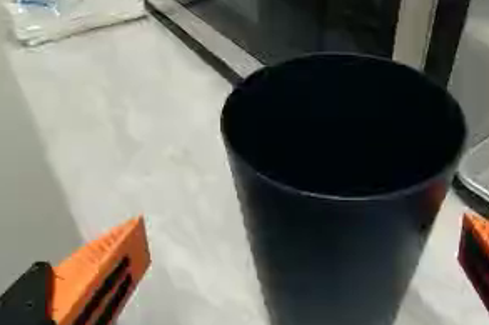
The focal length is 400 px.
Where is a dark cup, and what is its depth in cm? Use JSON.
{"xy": [342, 140], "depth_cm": 20.3}
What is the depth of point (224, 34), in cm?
42.8
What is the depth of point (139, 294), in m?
0.278
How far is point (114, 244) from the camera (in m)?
0.153
